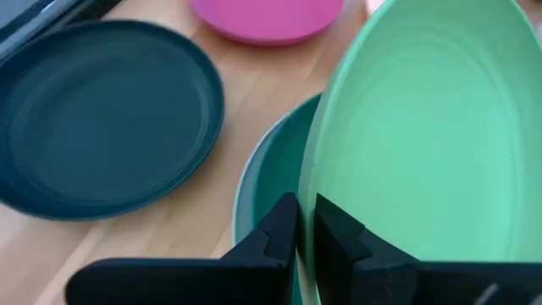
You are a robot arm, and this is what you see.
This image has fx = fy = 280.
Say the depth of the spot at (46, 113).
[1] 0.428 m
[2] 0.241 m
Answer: [2] 0.241 m
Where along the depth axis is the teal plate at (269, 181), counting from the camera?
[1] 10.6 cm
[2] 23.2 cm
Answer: [2] 23.2 cm
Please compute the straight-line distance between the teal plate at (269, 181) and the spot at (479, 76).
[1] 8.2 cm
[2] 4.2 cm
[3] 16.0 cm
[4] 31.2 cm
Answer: [3] 16.0 cm
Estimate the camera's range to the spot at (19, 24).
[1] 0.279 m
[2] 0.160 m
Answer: [1] 0.279 m
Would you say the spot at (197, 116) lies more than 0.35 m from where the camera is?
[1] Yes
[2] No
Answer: [2] No
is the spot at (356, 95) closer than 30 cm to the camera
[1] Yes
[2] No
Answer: [1] Yes
